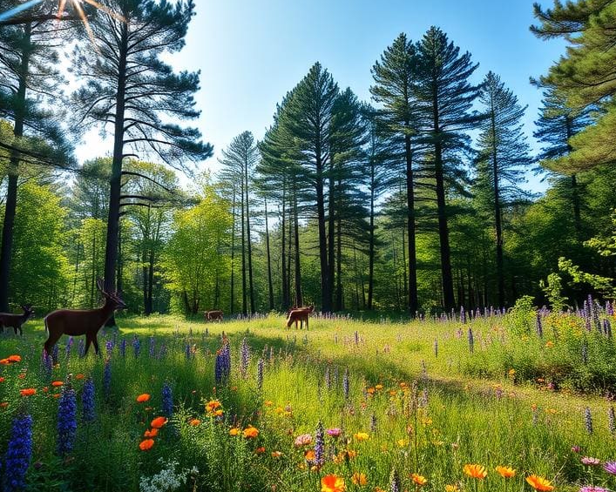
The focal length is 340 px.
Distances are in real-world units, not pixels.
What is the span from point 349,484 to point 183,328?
1259 cm

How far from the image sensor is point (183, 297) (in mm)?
30202

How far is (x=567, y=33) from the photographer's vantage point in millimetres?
11147

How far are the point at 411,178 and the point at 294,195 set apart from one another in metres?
8.51

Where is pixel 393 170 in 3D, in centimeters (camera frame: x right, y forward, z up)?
(522, 2163, 487)

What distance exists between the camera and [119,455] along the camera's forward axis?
83.9 inches

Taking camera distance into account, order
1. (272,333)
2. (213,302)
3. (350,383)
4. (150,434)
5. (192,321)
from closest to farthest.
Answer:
(150,434) < (350,383) < (272,333) < (192,321) < (213,302)

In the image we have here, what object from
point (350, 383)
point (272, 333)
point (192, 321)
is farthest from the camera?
point (192, 321)

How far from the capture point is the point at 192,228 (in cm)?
2754

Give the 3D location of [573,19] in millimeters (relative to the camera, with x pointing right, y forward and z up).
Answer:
(7988, 10736, 6939)

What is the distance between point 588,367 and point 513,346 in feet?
4.22

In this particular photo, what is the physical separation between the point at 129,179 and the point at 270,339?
10603 mm

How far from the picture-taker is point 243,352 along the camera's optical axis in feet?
15.6

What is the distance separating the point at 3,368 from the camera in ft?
13.4

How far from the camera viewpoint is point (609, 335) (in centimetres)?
614

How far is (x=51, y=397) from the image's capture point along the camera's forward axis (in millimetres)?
3102

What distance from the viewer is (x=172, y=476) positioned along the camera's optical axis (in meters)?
1.95

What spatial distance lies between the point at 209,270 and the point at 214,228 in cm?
357

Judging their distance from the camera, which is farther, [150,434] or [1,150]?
[1,150]

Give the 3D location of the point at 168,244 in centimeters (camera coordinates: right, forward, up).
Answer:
(-1222, 2799, 23)

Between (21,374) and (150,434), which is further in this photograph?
(21,374)

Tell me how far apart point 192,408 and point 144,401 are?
1.71ft

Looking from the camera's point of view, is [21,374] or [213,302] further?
[213,302]
